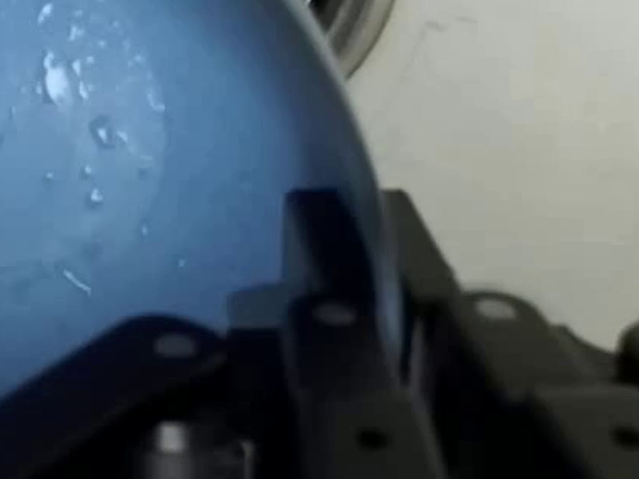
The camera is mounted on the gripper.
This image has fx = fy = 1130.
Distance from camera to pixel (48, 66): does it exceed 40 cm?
No.

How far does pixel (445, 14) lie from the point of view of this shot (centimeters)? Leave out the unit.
35.8

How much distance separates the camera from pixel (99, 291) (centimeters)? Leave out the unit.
20.8

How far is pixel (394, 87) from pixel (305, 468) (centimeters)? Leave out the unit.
27.4

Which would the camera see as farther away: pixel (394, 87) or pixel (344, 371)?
pixel (394, 87)

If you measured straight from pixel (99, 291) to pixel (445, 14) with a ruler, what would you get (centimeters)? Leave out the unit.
18.8

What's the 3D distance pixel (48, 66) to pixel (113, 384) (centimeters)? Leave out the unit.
8.9

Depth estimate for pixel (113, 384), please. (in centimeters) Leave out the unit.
11.3

